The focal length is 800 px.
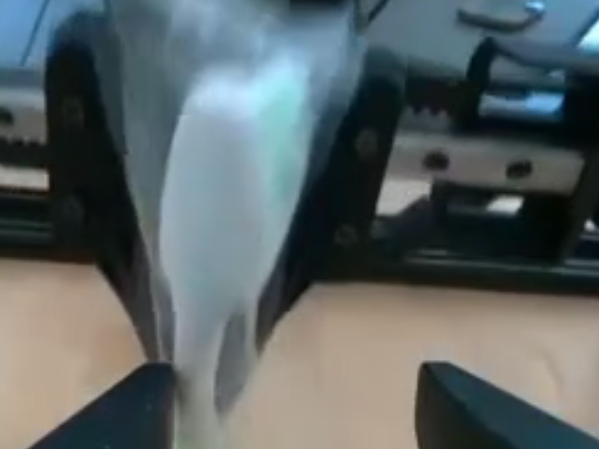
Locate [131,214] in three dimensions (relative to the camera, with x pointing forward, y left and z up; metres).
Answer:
(0.168, 0.036, 0.002)

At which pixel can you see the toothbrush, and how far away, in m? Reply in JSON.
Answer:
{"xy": [217, 268], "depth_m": 0.113}

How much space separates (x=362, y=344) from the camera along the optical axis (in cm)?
51.5

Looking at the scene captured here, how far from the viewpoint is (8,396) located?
42.2 centimetres

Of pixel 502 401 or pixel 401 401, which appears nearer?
pixel 502 401

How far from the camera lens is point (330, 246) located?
184 millimetres

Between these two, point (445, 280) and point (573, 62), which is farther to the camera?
point (445, 280)

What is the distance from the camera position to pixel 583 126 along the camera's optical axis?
0.619 ft

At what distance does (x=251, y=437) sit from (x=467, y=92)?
0.946 ft

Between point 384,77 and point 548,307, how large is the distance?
18.37 inches

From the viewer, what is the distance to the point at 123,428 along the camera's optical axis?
81 mm

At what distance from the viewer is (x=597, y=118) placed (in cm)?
18.7

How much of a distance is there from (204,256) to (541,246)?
4.76 inches

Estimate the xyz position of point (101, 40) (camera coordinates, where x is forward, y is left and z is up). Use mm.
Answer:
(152, 39, 36)

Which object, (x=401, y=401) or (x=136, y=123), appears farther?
(x=401, y=401)

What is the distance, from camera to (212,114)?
107 mm

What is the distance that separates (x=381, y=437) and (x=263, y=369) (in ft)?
0.267

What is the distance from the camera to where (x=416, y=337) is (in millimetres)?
533
